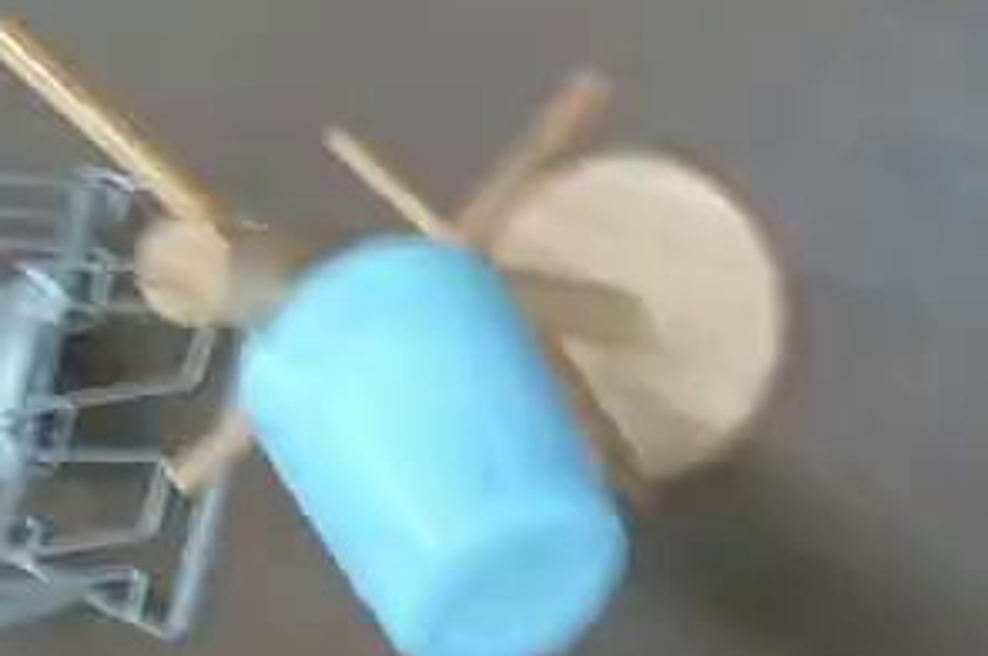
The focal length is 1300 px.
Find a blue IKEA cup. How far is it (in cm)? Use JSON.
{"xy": [403, 403], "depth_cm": 28.8}
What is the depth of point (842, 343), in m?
0.570
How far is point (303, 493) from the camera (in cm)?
30.4
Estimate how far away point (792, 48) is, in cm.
58.1
